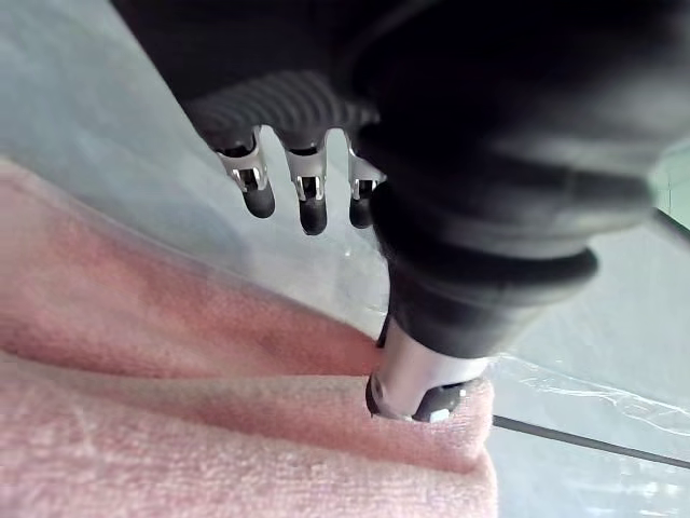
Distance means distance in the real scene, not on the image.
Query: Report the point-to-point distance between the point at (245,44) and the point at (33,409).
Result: The estimated distance from the point at (33,409) to the point at (245,44) is 121mm.
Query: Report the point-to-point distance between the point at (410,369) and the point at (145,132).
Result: The estimated distance from the point at (145,132) to the point at (410,369) is 147mm.
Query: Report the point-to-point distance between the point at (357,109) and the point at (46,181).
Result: The estimated distance from the point at (46,181) to the point at (357,109) is 131mm.
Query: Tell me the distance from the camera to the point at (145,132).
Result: Looking through the camera, the point at (145,132) is about 143mm away.
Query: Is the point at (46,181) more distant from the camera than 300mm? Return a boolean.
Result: false
